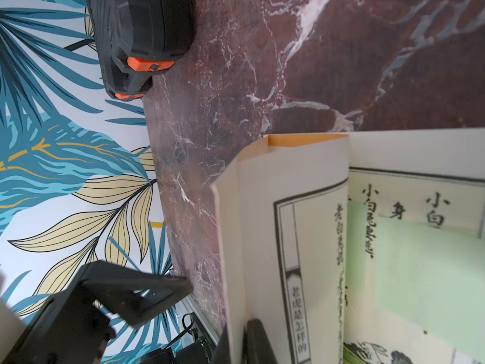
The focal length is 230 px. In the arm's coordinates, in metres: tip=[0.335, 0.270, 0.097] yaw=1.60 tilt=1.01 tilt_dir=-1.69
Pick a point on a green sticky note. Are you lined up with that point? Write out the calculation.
Green sticky note: at (470, 298)
Where the gripper would land, going straight down: (276, 311)
Offset right in the image ≈ 0.047 m
Offset up in the image ≈ 0.015 m
Image right, in the arm's axes = (cos(yaw), sin(yaw)) = (cos(1.60), sin(1.60)) = (-0.029, 1.000)
Image up, in the arm's axes = (-sin(yaw), cos(yaw)) = (-1.000, -0.029)
Move = offset right × image right + offset up × image up = 0.047 × (-0.029, 1.000) + 0.015 × (-1.000, -0.029) = (-0.016, 0.047) m
Goal = tip + move = (0.335, 0.270) + (-0.016, 0.047) = (0.319, 0.317) m
Distance to move = √((-0.016)² + 0.047²) = 0.050 m
Lined up (within 0.02 m)? 0.050 ≥ 0.02, so no
